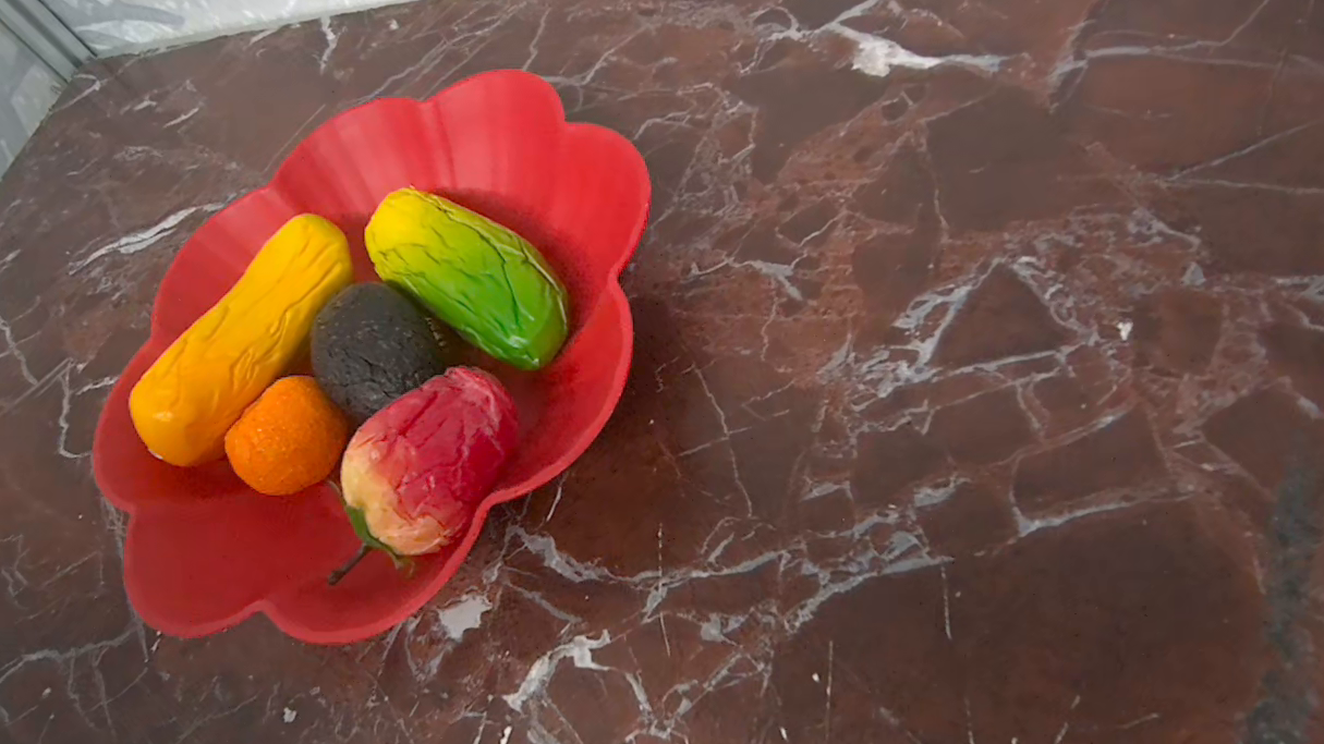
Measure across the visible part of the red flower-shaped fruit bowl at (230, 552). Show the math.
Actual size ≈ 24.6 cm
Opposite edges: (129, 593), (607, 130)
Size in the image = √((607 - 129)² + (593 - 130)²) = 665 px
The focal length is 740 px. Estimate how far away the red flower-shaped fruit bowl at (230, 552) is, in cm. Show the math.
Depth = focal length × actual size / size in the image = 740 × 24.6 / 665 = 27.4 cm
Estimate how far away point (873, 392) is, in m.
0.269
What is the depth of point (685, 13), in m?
0.402
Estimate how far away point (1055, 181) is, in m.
0.284
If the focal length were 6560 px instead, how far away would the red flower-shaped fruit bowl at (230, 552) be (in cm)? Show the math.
Depth = focal length × actual size / size in the image = 6560 × 24.6 / 665 = 242.7 cm
